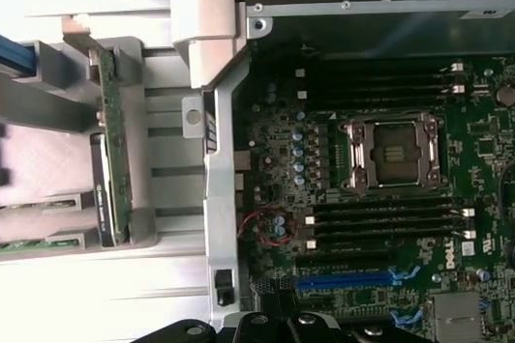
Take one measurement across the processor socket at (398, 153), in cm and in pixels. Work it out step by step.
Physical span ≈ 8.5 cm
Edge pixels: (350, 156), (438, 151)
Span in the image = √((438 - 350)² + (156 - 151)²) = 88 px
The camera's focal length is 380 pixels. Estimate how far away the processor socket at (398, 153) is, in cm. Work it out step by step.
Depth = focal length × physical span / span in the image = 380 × 8.5 / 88 = 36.7 cm
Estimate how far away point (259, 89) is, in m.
0.36
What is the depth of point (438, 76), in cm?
36.4
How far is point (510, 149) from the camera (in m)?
0.37
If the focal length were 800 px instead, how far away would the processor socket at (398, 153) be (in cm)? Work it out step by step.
Depth = focal length × physical span / span in the image = 800 × 8.5 / 88 = 77.3 cm
